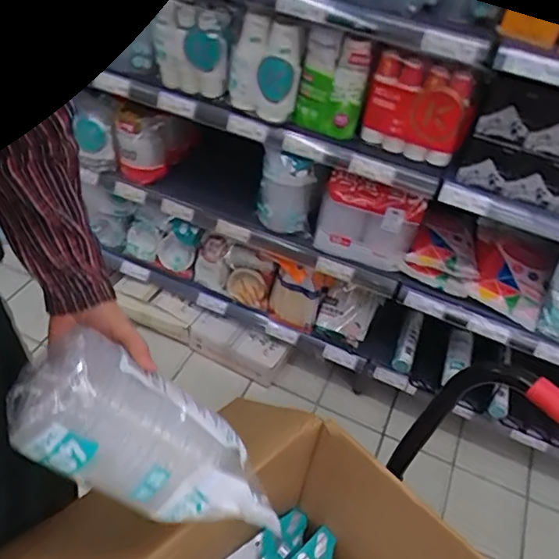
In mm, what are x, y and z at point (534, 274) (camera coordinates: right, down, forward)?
(552, -11, 1174)

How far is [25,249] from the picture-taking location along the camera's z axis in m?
0.526

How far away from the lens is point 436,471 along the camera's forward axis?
1.496 meters

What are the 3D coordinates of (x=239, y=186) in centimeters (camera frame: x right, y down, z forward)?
(-10.4, -23.9, 140.2)

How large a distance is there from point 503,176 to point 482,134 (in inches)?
3.26

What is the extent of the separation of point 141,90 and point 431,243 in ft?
2.396

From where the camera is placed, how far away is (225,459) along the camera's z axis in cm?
53.2

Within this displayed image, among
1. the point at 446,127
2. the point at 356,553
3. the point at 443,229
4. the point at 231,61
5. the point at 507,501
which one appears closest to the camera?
the point at 356,553

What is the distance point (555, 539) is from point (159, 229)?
4.328 feet

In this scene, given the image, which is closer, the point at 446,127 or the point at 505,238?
the point at 446,127

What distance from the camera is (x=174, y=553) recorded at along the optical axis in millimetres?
753

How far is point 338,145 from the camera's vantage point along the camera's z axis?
112.1 centimetres

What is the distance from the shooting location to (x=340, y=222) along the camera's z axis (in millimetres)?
1228

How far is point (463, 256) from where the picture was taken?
3.931 ft

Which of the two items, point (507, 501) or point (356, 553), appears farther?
point (507, 501)

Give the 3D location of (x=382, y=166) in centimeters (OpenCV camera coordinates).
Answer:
(20.4, -22.3, 106.9)

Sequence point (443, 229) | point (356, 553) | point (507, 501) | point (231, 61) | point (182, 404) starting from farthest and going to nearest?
point (507, 501) → point (443, 229) → point (231, 61) → point (356, 553) → point (182, 404)

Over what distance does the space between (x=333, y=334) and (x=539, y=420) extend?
1.754ft

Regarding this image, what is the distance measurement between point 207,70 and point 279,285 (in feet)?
1.949

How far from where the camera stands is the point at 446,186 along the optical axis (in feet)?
3.390

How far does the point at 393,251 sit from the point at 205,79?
1.814 feet

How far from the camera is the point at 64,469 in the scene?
0.452m

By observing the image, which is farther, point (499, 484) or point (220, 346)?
point (220, 346)
